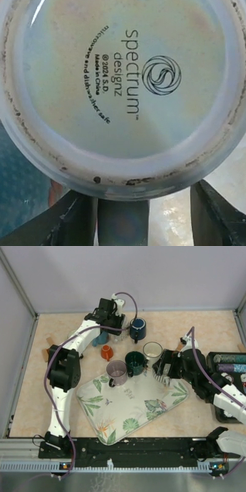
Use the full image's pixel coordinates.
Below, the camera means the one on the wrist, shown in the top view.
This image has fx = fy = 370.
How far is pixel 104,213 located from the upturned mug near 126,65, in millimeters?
About 58 millimeters, straight-line.
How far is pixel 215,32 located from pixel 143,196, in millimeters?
About 50 millimeters, straight-line.
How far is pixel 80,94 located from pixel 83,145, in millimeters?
About 14 millimeters, straight-line.
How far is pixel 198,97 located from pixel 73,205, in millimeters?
About 49 millimeters, straight-line.
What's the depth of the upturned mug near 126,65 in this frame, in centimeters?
10.0 centimeters from the camera.
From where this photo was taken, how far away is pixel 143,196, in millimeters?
Roughly 105 millimeters.
